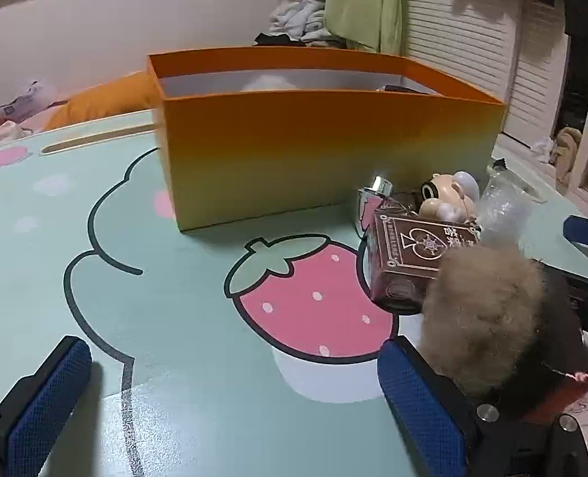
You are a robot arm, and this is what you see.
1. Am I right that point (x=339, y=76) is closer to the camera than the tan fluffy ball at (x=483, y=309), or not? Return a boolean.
False
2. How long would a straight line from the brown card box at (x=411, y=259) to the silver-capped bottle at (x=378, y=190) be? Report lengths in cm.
Approximately 5.1 centimeters.
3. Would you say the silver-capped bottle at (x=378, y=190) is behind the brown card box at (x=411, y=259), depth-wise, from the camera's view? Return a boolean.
True
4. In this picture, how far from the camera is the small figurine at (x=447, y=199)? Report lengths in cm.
Approximately 17.0 centimeters.
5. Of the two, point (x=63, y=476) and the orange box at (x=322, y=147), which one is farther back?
The orange box at (x=322, y=147).
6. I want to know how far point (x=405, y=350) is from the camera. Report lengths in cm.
Approximately 10.1 centimeters.
